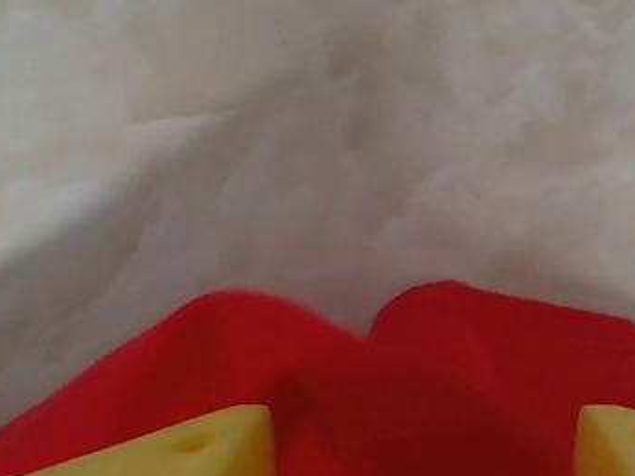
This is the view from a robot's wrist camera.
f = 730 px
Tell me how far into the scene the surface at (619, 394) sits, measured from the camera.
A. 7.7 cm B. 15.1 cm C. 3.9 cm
B.
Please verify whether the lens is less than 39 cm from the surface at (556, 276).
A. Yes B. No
A.
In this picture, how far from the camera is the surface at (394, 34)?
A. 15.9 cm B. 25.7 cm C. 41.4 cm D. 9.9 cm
A.
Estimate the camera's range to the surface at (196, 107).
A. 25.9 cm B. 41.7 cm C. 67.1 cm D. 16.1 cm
D.
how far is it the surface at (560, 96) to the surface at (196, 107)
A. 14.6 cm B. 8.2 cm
B.
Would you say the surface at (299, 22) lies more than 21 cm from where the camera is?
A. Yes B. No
B.
